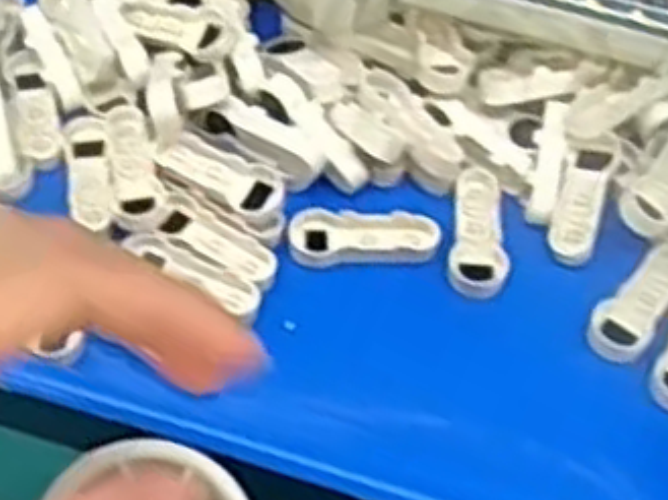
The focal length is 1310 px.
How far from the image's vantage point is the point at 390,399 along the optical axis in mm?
426

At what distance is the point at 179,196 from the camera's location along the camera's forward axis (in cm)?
45.6

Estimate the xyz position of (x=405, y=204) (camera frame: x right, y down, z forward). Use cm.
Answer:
(2.5, -1.6, 46.7)

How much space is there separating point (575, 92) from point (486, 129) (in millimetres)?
34

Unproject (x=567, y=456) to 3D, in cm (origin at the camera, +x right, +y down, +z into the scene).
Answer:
(7.3, 6.4, 41.5)

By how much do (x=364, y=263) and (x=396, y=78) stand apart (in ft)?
0.255

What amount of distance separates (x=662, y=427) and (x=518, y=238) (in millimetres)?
80

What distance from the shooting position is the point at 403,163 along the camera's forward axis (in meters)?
0.466

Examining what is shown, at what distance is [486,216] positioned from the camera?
0.459m

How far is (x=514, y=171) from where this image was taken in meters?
0.465

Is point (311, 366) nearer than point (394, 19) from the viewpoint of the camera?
Yes

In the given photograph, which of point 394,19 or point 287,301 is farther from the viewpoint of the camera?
point 394,19

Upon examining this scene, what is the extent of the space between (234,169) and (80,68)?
7.8 centimetres

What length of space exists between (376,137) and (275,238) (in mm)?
52

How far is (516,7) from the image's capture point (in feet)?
1.584

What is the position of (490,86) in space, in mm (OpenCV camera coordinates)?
(57, -59, 478)

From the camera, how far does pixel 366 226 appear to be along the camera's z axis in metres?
0.455

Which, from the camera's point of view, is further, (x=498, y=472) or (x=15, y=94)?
(x=15, y=94)

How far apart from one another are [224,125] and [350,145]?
4.7cm

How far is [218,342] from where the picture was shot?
27.6 centimetres

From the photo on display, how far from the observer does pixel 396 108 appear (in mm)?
474
